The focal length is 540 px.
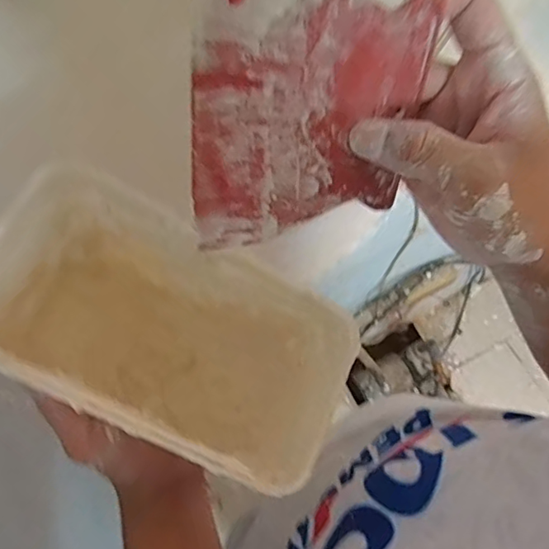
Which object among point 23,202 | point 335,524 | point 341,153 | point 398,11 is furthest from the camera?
point 335,524

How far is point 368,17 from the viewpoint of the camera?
21.1cm

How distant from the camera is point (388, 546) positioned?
28.3 centimetres

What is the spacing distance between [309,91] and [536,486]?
20.2 centimetres

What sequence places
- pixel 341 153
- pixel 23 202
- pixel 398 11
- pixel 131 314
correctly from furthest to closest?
pixel 131 314
pixel 23 202
pixel 341 153
pixel 398 11

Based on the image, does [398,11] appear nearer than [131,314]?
Yes

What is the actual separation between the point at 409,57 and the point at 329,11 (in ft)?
0.150

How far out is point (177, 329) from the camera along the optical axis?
16.06 inches

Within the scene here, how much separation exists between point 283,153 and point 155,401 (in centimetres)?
23.8

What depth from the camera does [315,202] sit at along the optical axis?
0.851ft

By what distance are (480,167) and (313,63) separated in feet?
0.261

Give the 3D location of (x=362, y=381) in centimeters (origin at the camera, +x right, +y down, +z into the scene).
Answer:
(25.5, 31.1, 156.6)

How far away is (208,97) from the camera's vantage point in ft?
0.684

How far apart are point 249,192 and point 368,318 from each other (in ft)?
3.354

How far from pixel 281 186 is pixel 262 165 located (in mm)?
16

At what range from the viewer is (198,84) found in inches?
8.05

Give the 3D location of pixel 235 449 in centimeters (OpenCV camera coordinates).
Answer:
(-2.7, 12.5, 38.9)

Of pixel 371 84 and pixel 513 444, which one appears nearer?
pixel 371 84

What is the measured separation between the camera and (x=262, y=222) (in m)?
0.255

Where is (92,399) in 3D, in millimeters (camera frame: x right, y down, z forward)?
(-87, 60, 263)

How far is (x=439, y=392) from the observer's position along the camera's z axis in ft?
4.938

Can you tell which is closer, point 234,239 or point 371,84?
point 371,84

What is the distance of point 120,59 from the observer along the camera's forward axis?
0.343 metres
